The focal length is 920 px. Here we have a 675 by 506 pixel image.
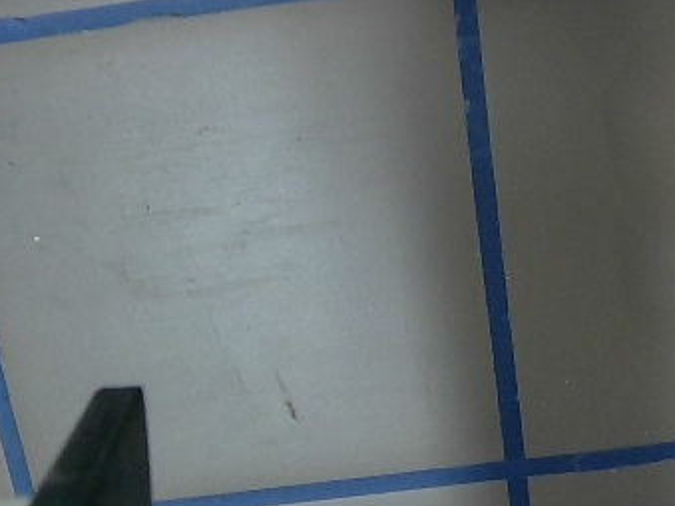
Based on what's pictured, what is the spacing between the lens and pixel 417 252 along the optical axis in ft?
1.285

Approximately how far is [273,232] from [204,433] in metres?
0.097

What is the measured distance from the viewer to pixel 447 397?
408 millimetres

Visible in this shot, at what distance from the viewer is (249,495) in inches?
16.78

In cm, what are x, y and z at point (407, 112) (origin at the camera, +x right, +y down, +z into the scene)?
(2.9, -5.8, 37.7)

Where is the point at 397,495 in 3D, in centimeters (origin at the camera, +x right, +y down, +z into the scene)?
(2.7, 10.8, 42.1)

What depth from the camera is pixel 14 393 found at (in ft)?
1.361

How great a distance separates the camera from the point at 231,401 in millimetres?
412

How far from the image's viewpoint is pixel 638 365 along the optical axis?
0.400m

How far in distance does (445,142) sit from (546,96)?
0.045 metres

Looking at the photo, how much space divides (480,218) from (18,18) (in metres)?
0.208

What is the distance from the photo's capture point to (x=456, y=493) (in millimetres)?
419

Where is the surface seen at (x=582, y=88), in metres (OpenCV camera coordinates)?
(0.100, -0.067, 0.372)

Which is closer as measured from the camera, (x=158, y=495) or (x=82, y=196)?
(x=82, y=196)

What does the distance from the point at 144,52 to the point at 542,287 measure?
0.636ft

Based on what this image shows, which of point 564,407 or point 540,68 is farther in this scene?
point 564,407

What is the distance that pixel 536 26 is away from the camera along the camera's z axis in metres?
0.366

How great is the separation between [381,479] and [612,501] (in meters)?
0.103

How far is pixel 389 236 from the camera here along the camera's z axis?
391 mm

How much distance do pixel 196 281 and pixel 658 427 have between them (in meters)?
0.211
